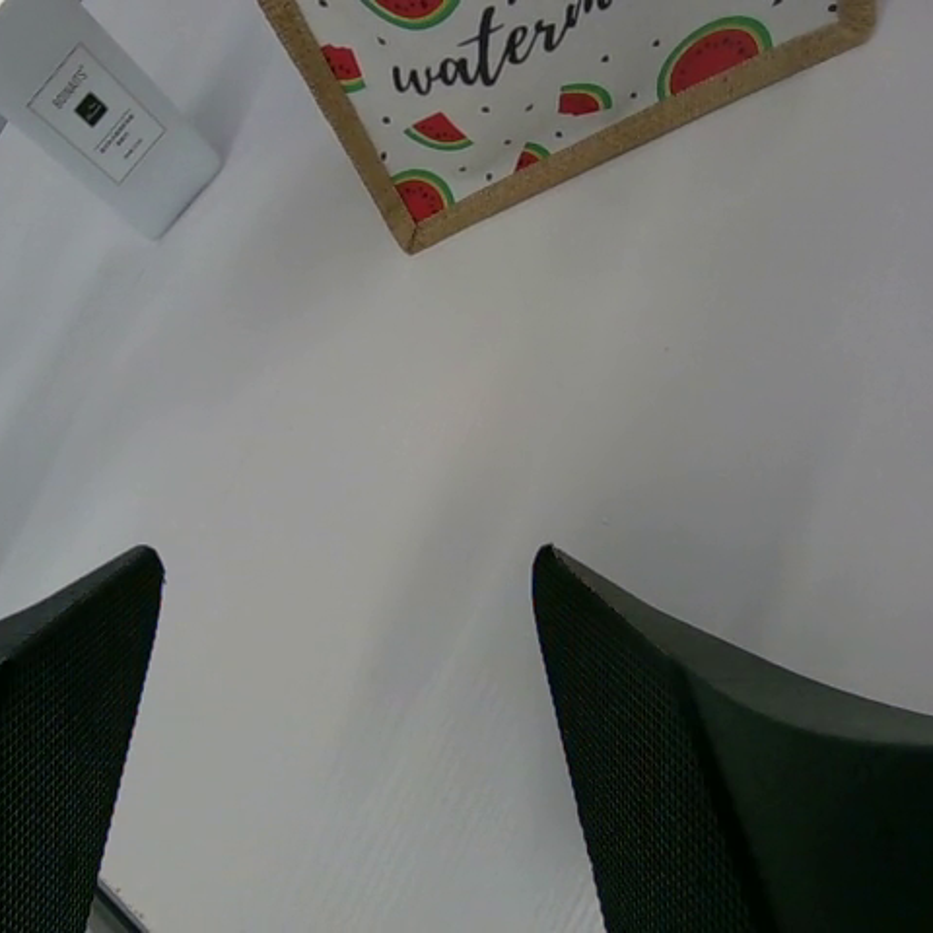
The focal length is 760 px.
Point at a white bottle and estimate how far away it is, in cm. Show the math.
Pixel: (37, 59)
Edges: (30, 137), (115, 41)
Apparent size = √((115 − 30)² + (137 − 41)²) = 128 px
Actual size ≈ 7.3 cm
Depth = focal length × actual size / apparent size = 760 × 7.3 / 128 = 43.3 cm
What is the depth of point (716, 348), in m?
0.31
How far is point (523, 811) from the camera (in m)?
0.28
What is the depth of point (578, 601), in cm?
12.3
